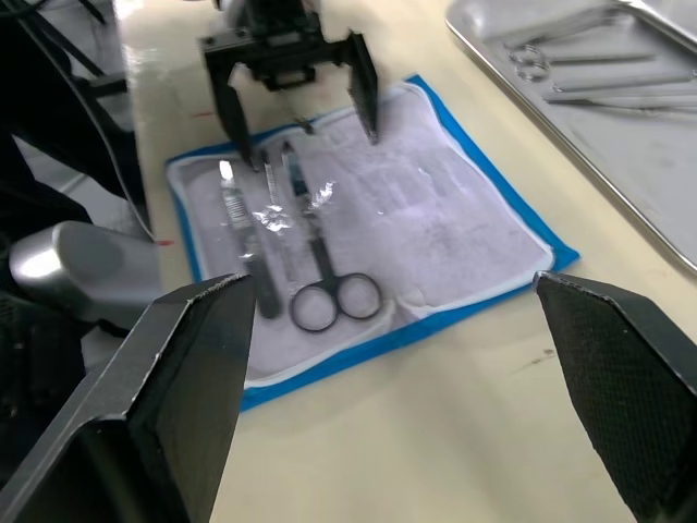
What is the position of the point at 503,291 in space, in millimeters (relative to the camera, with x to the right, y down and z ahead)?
(76, 17, 211)

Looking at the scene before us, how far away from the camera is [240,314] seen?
0.301ft

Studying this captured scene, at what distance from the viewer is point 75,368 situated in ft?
0.97

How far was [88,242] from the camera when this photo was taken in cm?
38.7

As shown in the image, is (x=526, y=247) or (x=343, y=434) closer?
(x=343, y=434)

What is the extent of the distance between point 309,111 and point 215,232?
0.12m

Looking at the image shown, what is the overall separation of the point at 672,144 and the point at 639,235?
3.53 inches

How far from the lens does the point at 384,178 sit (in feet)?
0.84

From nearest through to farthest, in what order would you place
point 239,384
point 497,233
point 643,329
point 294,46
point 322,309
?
point 643,329
point 239,384
point 322,309
point 497,233
point 294,46

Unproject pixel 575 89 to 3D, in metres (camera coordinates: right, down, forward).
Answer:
(0.164, -0.121, 0.309)

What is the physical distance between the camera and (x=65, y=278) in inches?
13.59

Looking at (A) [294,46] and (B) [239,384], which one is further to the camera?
(A) [294,46]

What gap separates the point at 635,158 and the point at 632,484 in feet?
0.85

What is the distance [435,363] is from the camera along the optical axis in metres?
0.19

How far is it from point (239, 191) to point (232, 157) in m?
0.03

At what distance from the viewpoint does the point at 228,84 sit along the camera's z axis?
254 mm

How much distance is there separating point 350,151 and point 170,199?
4.42 inches

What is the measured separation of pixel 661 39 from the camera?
0.34 m

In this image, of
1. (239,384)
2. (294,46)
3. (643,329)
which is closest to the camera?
(643,329)

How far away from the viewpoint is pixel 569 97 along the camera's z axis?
299 millimetres

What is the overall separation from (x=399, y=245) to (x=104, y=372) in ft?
0.60

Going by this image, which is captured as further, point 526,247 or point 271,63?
point 271,63

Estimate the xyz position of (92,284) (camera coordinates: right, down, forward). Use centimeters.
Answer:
(-21.7, 2.4, 35.9)
